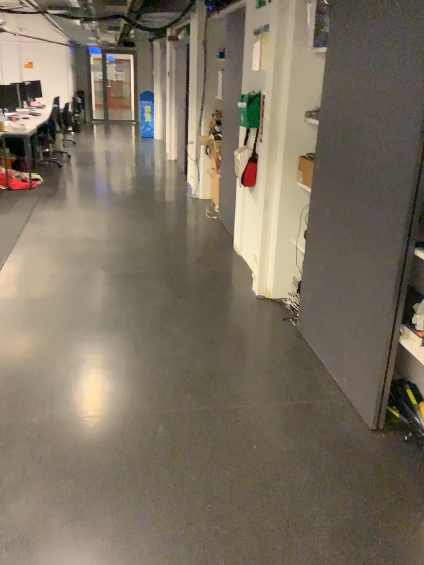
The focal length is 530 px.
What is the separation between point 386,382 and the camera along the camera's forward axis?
2375 mm

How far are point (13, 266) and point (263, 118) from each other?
7.38 feet

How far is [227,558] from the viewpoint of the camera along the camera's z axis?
178 cm

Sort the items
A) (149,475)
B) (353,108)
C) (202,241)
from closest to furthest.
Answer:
(149,475) < (353,108) < (202,241)

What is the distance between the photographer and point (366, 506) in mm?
2030

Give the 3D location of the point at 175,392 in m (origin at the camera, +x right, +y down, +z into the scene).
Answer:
(-0.18, 0.55, 2.69)

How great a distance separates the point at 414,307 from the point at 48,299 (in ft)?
7.90

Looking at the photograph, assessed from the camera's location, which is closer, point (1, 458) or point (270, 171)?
point (1, 458)

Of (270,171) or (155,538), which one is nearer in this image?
(155,538)

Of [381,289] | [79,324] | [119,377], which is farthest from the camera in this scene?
[79,324]

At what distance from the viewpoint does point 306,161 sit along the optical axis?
123 inches

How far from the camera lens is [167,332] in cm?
330

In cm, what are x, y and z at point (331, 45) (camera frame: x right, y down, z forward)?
(61, -121, 269)

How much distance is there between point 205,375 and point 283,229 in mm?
1280

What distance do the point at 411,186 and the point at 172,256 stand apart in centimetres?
273

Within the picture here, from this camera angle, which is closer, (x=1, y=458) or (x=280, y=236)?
(x=1, y=458)

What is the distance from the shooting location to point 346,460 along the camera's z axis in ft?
7.41

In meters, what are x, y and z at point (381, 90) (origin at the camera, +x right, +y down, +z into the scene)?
(0.71, -0.80, 2.22)

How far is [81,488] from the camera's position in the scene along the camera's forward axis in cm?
205

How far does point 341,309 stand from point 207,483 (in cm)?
111

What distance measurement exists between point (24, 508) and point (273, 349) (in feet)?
5.38

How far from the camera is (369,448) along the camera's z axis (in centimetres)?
234

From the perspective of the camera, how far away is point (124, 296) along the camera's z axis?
3.75m
